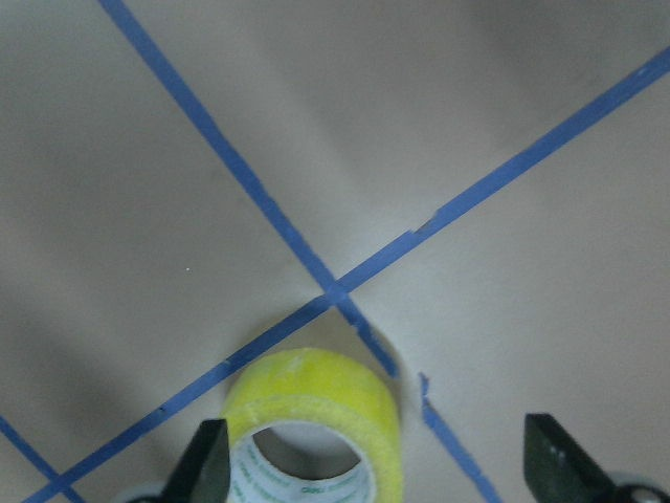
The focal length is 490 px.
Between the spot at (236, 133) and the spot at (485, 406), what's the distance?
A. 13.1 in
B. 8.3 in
B
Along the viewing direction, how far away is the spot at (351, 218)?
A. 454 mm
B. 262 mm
B
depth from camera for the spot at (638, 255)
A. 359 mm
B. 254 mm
B
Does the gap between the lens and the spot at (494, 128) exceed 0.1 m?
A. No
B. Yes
B
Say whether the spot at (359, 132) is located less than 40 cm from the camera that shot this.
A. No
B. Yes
B
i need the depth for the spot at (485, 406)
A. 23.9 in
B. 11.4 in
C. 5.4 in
B
